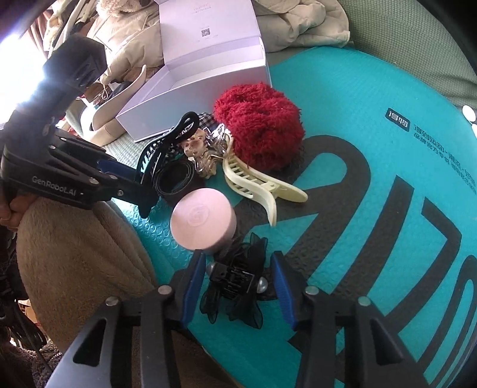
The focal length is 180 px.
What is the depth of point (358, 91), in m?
0.192
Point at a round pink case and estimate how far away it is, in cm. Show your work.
Location: (202, 221)
Opposite edges: (173, 238), (231, 205)
Size in the image = sqrt((231 - 173)^2 + (238 - 205)^2) = 67 px
Physical size ≈ 5.0 cm
Distance = focal length * physical size / size in the image = 180 * 5.0 / 67 = 13.4 cm
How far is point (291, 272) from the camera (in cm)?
9.2
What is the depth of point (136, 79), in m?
0.225
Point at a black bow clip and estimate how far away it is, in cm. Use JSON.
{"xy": [235, 286], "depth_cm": 11.1}
